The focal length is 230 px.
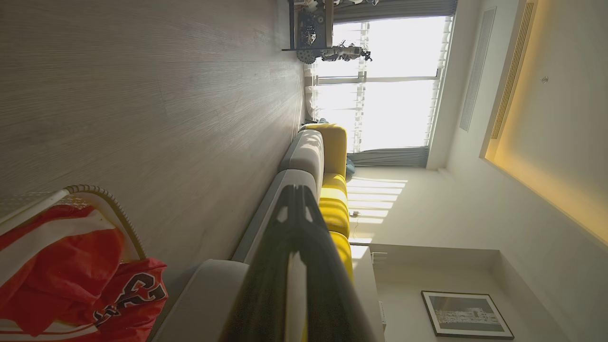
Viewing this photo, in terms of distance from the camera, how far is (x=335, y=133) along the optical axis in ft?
10.412

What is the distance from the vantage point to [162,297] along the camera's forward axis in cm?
43.4

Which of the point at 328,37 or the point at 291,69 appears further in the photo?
the point at 291,69

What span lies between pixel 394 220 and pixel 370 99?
213.2cm

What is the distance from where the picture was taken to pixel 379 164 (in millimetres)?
4396

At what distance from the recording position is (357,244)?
97.79 inches

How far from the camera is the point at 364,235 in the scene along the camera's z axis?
259.5 centimetres

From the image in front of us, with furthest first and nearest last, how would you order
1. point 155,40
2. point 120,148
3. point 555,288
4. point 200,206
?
point 555,288, point 200,206, point 155,40, point 120,148

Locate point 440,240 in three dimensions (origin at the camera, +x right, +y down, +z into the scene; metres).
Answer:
(1.561, 0.862, 2.592)

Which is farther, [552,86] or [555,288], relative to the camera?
[552,86]

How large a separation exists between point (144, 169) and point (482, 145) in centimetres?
407.3

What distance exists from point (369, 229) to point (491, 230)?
1591mm

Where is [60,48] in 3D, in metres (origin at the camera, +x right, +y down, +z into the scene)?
(-0.447, -0.214, 0.404)

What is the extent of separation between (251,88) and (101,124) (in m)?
1.007

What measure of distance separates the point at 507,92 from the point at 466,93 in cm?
76.8

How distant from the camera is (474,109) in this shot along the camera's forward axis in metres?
3.523

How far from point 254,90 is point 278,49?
0.815 m

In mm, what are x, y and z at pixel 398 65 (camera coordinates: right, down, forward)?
(1574, -1617, 3769)

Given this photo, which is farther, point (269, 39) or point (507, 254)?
point (507, 254)

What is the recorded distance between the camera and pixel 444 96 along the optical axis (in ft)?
12.517

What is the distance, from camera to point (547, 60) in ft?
7.893

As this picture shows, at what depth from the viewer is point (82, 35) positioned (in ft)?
1.460

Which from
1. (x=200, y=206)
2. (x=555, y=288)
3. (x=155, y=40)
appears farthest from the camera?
(x=555, y=288)
